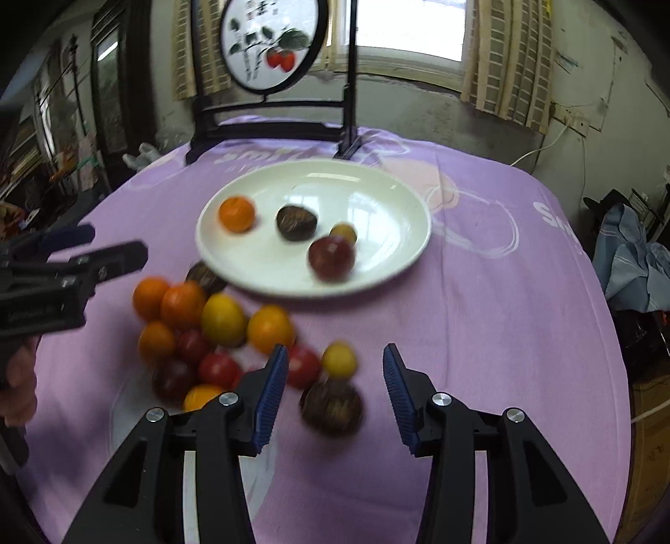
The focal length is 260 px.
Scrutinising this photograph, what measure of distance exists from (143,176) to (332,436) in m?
0.587

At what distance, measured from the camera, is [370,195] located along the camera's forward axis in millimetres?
324

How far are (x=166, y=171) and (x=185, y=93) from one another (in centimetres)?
72.0

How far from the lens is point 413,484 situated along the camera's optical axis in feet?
0.417

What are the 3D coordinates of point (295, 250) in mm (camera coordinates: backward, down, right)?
(-258, -35, -41)

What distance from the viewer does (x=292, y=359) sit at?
165mm

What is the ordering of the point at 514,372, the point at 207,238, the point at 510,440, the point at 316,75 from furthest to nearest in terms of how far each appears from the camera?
the point at 316,75 → the point at 207,238 → the point at 514,372 → the point at 510,440

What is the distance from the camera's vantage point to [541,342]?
188 mm

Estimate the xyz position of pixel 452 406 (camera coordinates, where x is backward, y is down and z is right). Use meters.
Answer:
(-0.068, 0.038, 0.036)

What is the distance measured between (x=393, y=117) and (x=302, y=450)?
3.596ft

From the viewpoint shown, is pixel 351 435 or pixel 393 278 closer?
pixel 351 435

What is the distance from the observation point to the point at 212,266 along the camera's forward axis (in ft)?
0.667

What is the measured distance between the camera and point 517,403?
155mm

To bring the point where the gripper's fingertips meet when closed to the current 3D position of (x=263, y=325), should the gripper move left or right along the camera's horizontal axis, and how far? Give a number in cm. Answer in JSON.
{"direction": "left", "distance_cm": 5.3}

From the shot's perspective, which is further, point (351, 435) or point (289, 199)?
point (289, 199)

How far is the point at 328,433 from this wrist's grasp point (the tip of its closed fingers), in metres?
0.058

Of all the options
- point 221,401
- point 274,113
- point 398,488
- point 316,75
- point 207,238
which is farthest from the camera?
point 274,113

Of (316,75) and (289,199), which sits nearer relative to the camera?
(289,199)

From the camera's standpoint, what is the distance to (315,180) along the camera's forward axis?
0.347 m

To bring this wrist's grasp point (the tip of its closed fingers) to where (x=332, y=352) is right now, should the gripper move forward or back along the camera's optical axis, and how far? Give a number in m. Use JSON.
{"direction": "forward", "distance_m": 0.045}

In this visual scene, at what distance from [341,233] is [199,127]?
476mm

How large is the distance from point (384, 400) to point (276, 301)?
0.407ft

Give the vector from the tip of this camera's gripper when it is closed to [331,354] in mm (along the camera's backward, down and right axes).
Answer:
(-44, 11, -5)

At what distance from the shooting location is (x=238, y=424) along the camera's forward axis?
0.065 meters

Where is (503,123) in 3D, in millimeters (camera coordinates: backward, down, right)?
(-700, -633, 655)

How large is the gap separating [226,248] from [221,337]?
11.4 centimetres

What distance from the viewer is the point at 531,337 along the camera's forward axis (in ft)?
0.632
